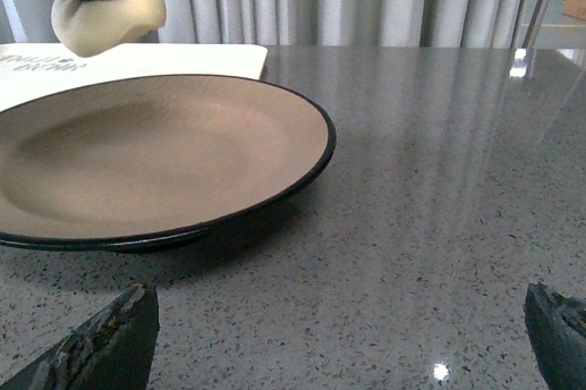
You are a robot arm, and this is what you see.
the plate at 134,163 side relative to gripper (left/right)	left
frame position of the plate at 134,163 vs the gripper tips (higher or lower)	higher
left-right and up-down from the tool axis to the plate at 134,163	left 12 centimetres and down 6 centimetres
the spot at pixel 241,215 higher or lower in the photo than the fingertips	higher
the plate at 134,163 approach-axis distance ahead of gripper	19 centimetres
